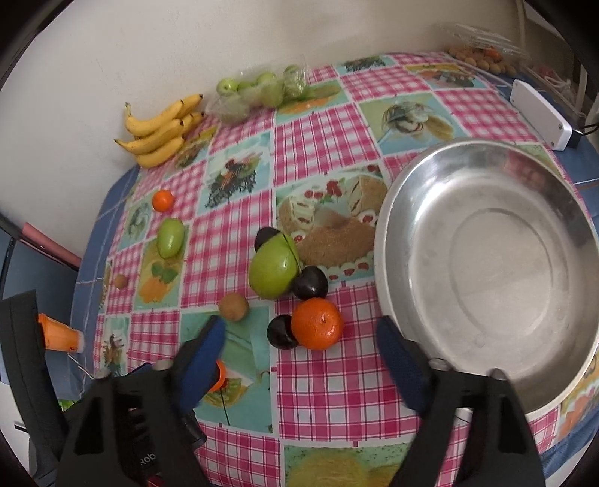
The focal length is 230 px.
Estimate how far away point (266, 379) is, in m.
0.170
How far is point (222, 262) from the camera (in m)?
0.237
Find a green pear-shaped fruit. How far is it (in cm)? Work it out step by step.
Location: (275, 262)
Edge pixels: (256, 293), (292, 241)
Apparent size = √((292 - 256)² + (293 - 241)²) = 63 px
True size ≈ 5.0 cm
Distance = focal length · true size / apparent size = 230 · 5.0 / 63 = 18.3 cm
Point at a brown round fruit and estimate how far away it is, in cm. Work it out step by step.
Location: (234, 306)
Edge pixels: (228, 294), (239, 320)
Apparent size = √((239 - 228)² + (320 - 294)²) = 28 px
True size ≈ 2.5 cm
Distance = focal length · true size / apparent size = 230 · 2.5 / 28 = 20.5 cm
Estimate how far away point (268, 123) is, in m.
0.307
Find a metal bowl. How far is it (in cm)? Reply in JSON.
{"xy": [487, 256], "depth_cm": 14.0}
